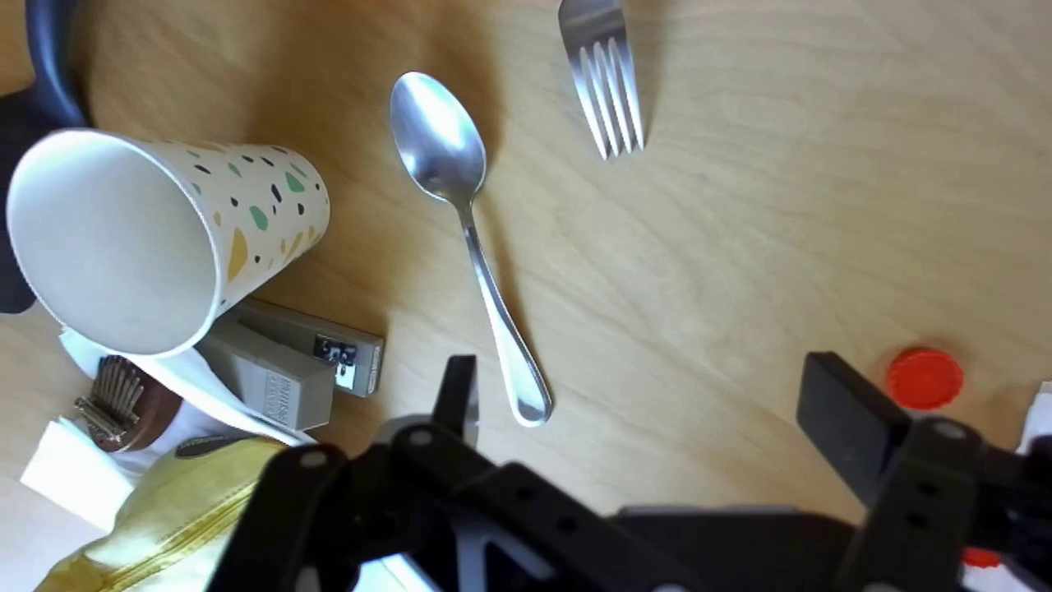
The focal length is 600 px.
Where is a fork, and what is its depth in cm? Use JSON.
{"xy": [605, 73], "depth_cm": 27.2}
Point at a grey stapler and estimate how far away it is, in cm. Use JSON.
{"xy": [284, 362], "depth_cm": 30.0}
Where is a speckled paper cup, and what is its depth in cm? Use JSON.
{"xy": [262, 205], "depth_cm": 25.9}
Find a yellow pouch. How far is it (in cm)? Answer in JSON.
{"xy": [180, 518], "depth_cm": 33.0}
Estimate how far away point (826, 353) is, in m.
0.153
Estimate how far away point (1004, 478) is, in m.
0.111
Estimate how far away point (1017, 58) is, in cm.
25.3
